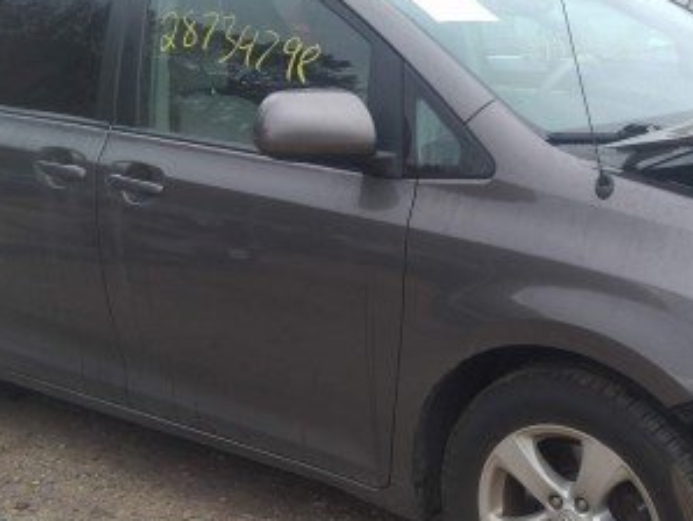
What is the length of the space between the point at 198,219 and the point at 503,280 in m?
1.02

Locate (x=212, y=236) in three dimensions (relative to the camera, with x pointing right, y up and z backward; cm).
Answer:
(-38, 7, -323)

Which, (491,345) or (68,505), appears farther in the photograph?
(68,505)

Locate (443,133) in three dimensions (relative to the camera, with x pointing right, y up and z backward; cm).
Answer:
(25, 32, -283)

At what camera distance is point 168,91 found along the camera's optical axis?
348 centimetres

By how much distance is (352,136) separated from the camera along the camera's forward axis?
109 inches

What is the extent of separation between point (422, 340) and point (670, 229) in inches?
27.8

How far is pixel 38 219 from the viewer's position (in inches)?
148

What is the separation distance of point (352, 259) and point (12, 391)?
8.42 feet

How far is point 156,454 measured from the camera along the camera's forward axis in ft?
13.7

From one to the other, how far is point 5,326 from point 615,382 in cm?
237

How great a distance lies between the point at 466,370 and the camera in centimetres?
283

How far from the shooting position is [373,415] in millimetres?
2992

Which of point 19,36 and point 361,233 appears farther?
point 19,36

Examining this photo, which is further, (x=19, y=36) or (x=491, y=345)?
(x=19, y=36)

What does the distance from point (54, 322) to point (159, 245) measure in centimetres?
67

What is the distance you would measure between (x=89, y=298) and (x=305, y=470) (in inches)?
37.9

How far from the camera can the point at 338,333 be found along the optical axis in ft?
9.86

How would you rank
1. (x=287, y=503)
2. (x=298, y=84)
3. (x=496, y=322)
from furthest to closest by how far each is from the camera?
(x=287, y=503) > (x=298, y=84) > (x=496, y=322)

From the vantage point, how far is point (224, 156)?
10.7 feet

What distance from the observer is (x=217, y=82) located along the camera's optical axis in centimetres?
336

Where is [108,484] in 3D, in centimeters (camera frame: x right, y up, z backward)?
(-82, -78, -397)

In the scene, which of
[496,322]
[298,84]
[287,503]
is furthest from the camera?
[287,503]
